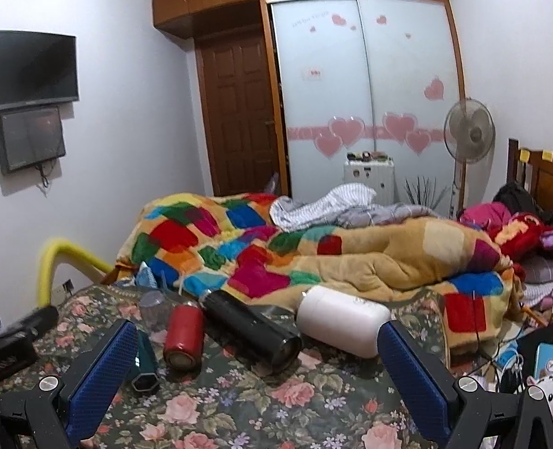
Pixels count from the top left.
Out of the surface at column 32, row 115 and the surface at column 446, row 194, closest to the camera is the surface at column 32, row 115.
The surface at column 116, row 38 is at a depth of 61 inches.
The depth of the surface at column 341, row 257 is 32 inches.
